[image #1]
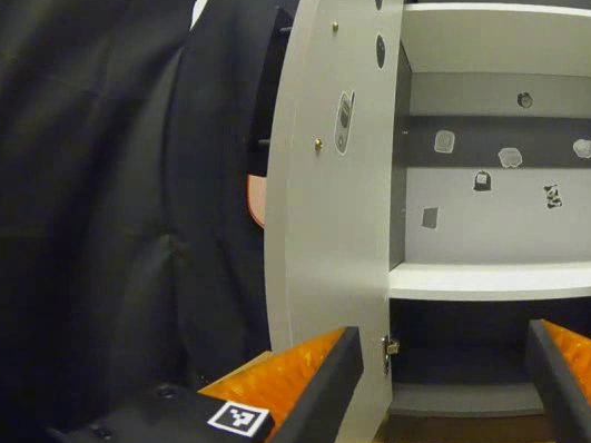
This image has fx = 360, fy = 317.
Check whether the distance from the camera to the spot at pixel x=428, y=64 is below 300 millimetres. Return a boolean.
False
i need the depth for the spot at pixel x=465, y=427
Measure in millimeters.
424 millimetres.
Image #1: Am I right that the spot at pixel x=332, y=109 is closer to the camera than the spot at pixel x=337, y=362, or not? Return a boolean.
False
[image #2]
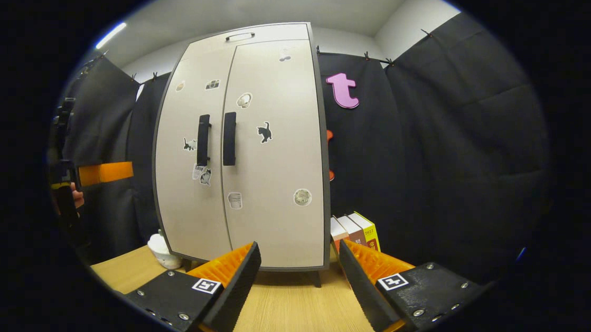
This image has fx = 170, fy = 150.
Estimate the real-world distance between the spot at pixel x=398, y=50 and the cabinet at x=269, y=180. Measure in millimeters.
1856 millimetres.
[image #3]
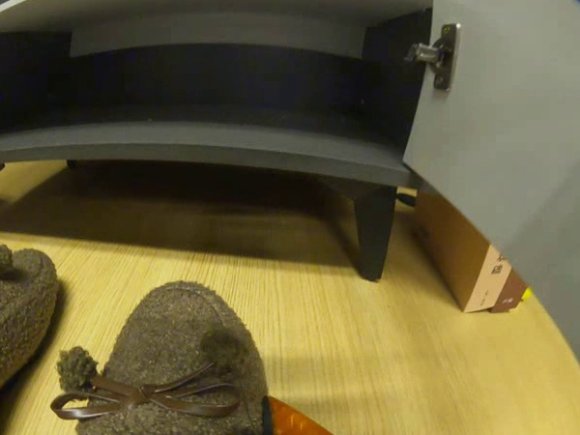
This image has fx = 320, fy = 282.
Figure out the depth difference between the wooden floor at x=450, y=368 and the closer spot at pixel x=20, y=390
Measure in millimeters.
91 millimetres.
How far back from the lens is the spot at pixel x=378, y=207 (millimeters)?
272 millimetres.
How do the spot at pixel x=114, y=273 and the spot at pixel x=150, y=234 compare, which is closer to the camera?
The spot at pixel x=114, y=273.
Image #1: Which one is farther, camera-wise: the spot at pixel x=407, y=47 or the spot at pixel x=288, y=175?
The spot at pixel x=407, y=47.
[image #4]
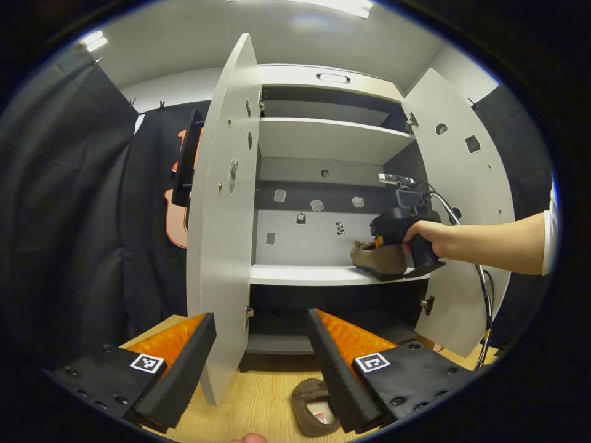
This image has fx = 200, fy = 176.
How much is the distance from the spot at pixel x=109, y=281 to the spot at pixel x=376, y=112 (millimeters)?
1428 millimetres.
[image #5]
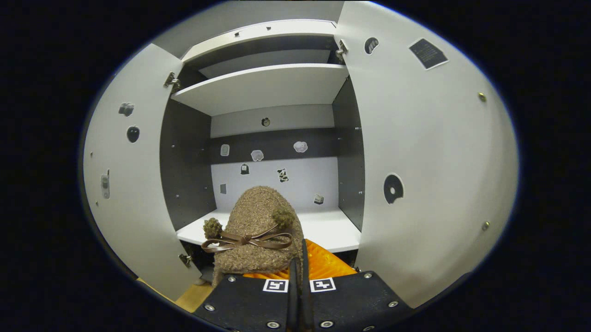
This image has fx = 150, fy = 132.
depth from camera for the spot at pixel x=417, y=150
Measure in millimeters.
134 millimetres.
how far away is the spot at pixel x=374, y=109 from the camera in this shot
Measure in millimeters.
205 millimetres.
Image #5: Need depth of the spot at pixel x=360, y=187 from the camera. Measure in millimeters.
346 millimetres.
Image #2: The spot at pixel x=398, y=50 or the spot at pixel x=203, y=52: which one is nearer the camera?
The spot at pixel x=203, y=52.
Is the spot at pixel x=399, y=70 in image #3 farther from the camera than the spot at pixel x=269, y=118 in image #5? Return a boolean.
False
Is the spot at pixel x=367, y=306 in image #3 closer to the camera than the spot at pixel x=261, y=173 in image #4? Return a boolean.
True
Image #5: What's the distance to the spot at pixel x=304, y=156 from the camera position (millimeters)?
522 millimetres.
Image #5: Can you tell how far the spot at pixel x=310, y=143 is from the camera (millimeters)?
519 millimetres.
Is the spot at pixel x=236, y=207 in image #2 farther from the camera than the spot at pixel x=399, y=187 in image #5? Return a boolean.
True
